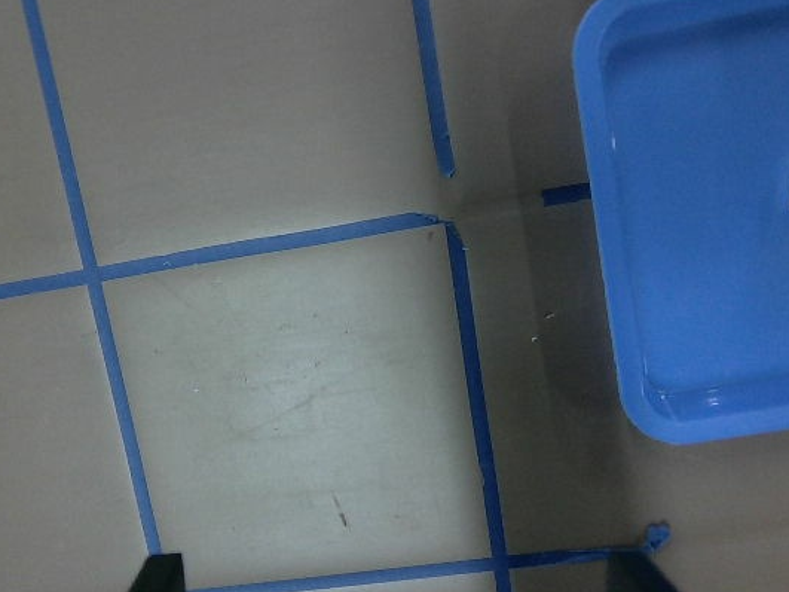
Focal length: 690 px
Question: how much to nudge the hand left or right for the blue tray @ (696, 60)
Measure in cm. A rough figure will do. Use signs: + is left.
Answer: -19

Question: Estimate the vertical offset, in the gripper's frame, from the end-effector axis to the blue tray. Measure in cm. A rough figure will do. Count up as positive.
Answer: 18

Question: How far forward of the tool tip is the blue tray, along the tool axis? Measure in cm. A rough figure will do.
Answer: 27

